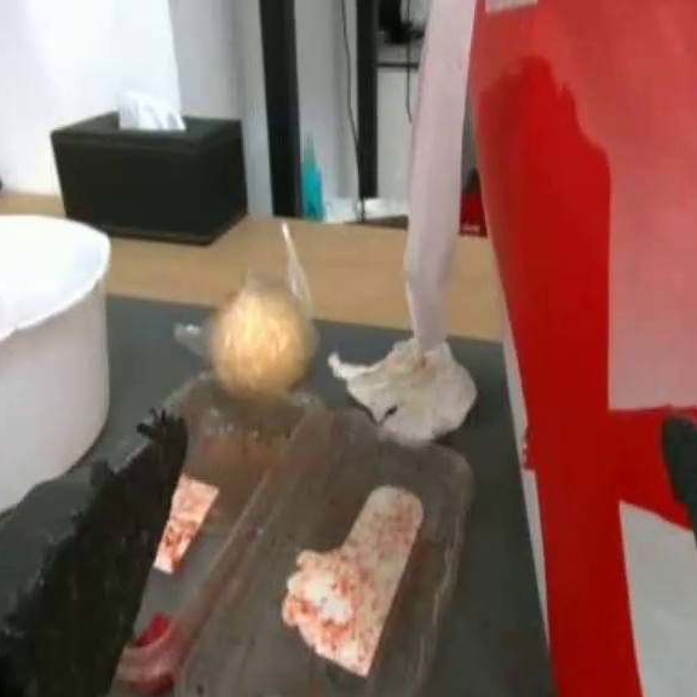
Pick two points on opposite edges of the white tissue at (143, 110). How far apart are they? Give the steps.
Physical span ~ 7.7 cm
Opposite edges: (119, 110), (177, 110)
Span in the image = 177 - 119 = 58 px
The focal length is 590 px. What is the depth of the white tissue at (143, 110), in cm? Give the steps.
Depth = focal length * physical span / span in the image = 590 * 7.7 / 58 = 78.3 cm
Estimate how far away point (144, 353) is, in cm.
53.0
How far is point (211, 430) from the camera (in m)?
0.437
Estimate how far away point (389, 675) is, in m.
0.296
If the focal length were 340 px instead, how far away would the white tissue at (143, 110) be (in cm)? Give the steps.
Depth = focal length * physical span / span in the image = 340 * 7.7 / 58 = 45.1 cm
